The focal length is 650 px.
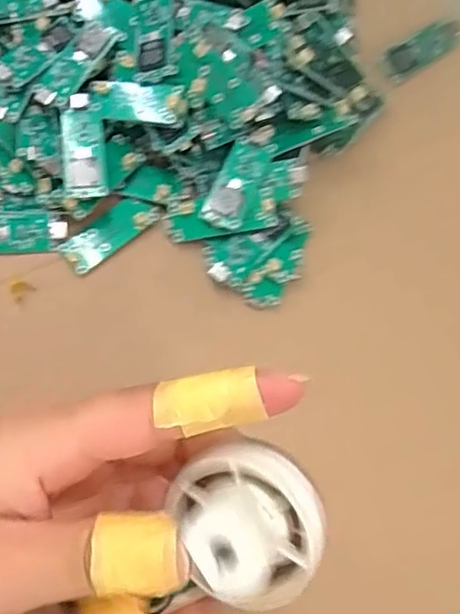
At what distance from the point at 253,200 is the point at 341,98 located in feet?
0.225

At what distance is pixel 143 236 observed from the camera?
0.311 metres

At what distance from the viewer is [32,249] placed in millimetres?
300

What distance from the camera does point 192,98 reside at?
298mm

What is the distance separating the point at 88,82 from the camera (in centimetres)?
30.0

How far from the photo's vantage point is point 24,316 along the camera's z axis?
29.1 centimetres

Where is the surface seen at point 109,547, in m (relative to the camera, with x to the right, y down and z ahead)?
(-0.034, 0.064, 0.177)

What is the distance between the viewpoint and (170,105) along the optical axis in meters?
0.296

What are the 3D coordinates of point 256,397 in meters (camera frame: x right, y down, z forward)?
(0.005, 0.023, 0.174)

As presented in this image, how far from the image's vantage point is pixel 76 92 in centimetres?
29.9

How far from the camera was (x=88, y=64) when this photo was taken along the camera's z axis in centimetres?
29.9

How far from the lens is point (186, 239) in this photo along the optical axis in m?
0.311

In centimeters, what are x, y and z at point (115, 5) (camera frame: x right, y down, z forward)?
(-5.9, -15.3, 31.1)
